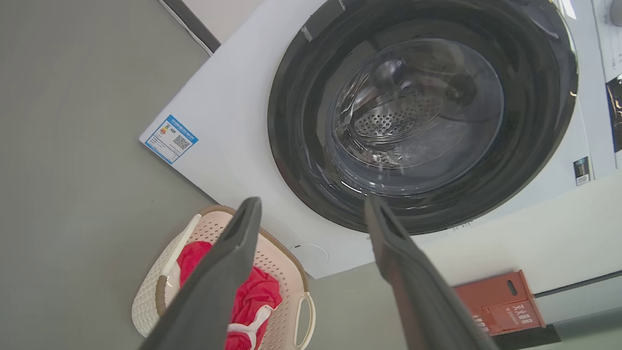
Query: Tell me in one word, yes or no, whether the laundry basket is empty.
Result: No
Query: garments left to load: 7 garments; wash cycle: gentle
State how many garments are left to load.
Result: 7 garments
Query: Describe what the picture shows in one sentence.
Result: A gripper is in front of a white front-loading washing machine, with a basket of clothes beside it and a reddish box nearby.
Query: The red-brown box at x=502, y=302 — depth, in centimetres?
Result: 182 cm
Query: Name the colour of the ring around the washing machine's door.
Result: Black
